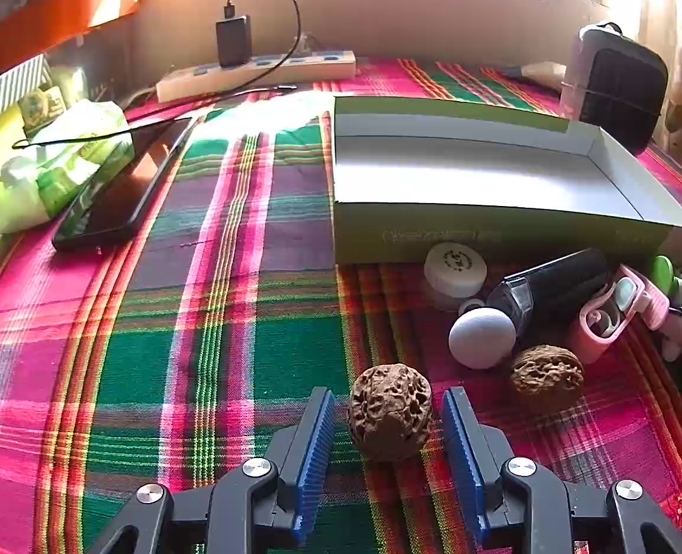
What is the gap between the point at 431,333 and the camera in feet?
0.482

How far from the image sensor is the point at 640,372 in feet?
0.412

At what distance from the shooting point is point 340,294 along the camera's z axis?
16.2 cm

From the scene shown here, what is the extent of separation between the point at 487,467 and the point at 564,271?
0.101 metres

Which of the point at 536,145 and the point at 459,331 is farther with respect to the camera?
the point at 536,145

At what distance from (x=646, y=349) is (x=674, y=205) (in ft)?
0.416

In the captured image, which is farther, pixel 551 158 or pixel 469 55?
pixel 469 55

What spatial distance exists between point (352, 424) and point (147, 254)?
0.498 feet

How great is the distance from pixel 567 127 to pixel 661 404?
244 mm

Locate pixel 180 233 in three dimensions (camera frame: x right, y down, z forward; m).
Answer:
(-0.094, -0.026, 0.198)

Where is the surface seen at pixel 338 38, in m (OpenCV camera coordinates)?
(-0.016, -0.383, 0.495)

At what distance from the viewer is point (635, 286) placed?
0.415 feet

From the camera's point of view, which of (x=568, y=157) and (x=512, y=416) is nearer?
(x=512, y=416)

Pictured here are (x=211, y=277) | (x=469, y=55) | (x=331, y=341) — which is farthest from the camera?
(x=469, y=55)

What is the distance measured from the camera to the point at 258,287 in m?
0.165

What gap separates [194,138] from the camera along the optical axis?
11.34 inches

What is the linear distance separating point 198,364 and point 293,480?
8.2cm

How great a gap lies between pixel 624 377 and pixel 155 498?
18.2cm

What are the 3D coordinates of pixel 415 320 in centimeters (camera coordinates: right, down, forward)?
(3.1, 1.8, 15.1)

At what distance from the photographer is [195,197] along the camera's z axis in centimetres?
22.3

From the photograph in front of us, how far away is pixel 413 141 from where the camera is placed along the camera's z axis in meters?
0.265

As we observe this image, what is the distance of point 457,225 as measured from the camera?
0.157 meters

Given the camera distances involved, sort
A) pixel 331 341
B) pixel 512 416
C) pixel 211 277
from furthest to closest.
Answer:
pixel 211 277 > pixel 331 341 > pixel 512 416
